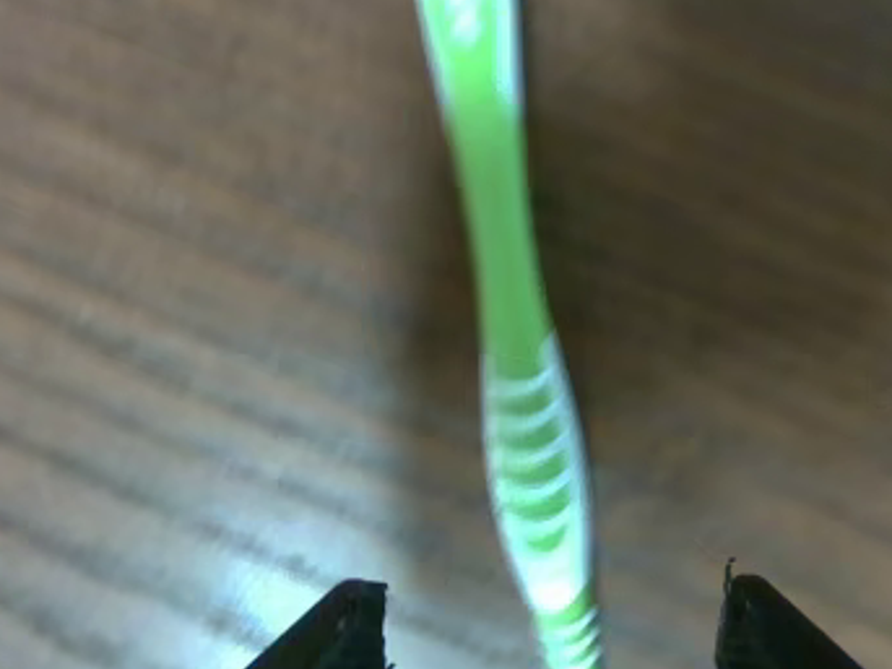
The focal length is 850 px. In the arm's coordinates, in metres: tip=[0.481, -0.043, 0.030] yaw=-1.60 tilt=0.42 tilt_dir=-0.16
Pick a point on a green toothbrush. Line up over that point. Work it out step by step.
Green toothbrush: at (508, 350)
Where the gripper would land: (516, 537)
Gap right in the picture ~ -0.001 m
Gap up in the picture ~ 0.029 m
Picture right, in the arm's axes = (cos(yaw), sin(yaw)) = (cos(-1.60), sin(-1.60)) = (-0.029, -1.000)
Picture up, in the arm's axes = (-sin(yaw), cos(yaw)) = (1.000, -0.029)
Move = gap right * picture right + gap up * picture up = -0.001 * (-0.029, -1.000) + 0.029 * (1.000, -0.029) = (0.029, 0.000) m
Goal = tip + move = (0.481, -0.043) + (0.029, 0.000) = (0.510, -0.043) m
Length of the move = sqrt(0.029**2 + 0.000**2) = 0.029 m
Lined up to begin with (within 0.02 m)? 0.029 >= 0.02, so no
